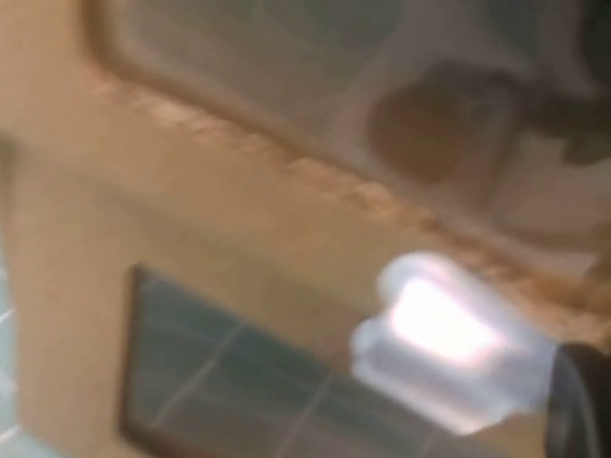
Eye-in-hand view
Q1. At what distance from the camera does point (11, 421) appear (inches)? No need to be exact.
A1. Approximately 12 in.

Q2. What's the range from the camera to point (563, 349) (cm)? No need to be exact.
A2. Approximately 11 cm.

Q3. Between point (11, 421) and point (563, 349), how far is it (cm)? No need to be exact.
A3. Approximately 27 cm.

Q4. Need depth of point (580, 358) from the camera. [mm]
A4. Approximately 106 mm.

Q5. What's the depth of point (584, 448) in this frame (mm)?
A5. Approximately 89 mm.

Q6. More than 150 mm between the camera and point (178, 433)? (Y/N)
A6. Y.

